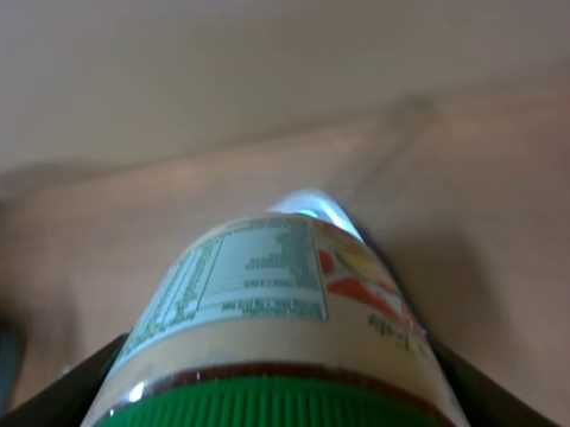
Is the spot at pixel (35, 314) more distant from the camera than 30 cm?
yes
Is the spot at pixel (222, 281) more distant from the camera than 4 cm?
yes
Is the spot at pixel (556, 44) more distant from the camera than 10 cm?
yes
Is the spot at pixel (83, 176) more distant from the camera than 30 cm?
yes
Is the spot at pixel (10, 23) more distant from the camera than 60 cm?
no
